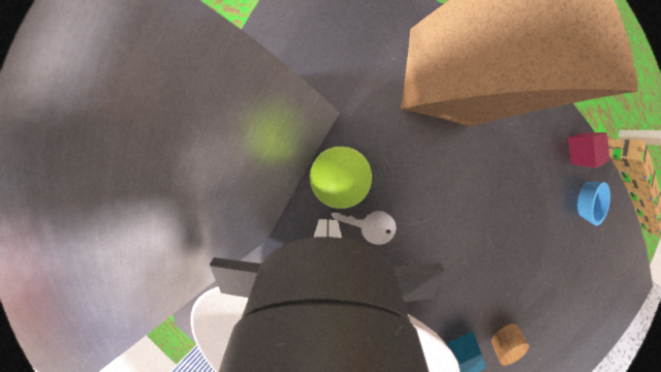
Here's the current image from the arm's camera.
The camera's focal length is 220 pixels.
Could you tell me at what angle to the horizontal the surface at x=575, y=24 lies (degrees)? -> 68
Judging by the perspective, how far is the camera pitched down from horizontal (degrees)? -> 74
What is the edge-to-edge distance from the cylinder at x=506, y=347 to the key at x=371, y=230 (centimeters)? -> 18.2
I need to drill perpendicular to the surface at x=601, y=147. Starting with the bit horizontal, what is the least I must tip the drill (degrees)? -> 90
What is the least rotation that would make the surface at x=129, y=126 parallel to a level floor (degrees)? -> 90
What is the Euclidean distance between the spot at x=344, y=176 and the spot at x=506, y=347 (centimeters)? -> 23.9
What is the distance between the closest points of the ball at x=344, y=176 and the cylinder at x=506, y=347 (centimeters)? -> 22.0
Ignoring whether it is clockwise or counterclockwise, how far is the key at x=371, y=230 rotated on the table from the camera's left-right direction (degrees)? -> 4
